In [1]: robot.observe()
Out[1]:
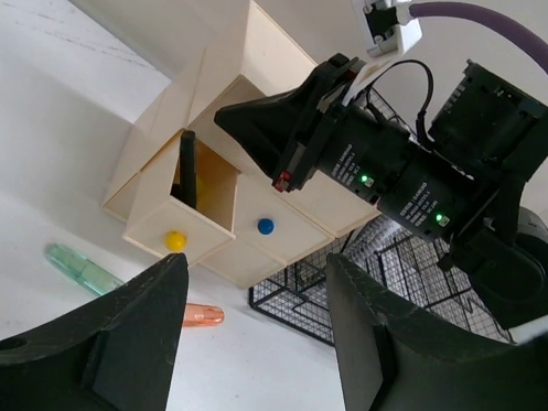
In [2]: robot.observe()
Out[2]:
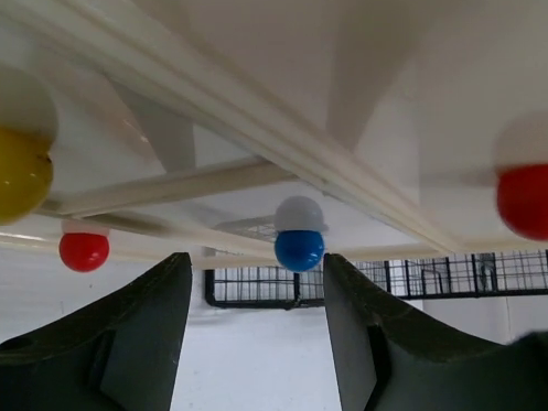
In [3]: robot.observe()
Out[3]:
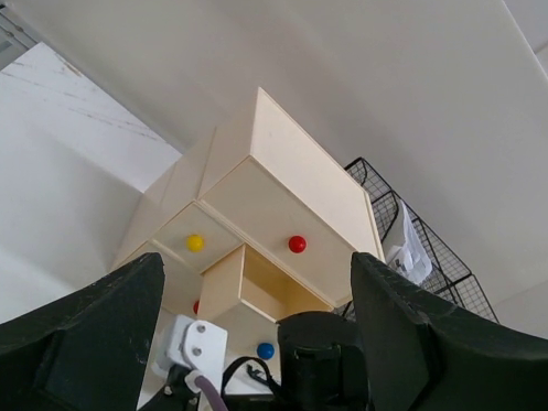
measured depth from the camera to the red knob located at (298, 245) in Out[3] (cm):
46.2
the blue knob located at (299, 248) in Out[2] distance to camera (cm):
15.7
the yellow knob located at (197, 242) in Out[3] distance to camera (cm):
46.7
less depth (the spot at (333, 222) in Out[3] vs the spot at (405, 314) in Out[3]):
spot at (405, 314) in Out[3]
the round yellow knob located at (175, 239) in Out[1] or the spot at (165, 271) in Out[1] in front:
spot at (165, 271) in Out[1]
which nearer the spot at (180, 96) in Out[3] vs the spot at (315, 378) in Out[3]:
spot at (315, 378) in Out[3]
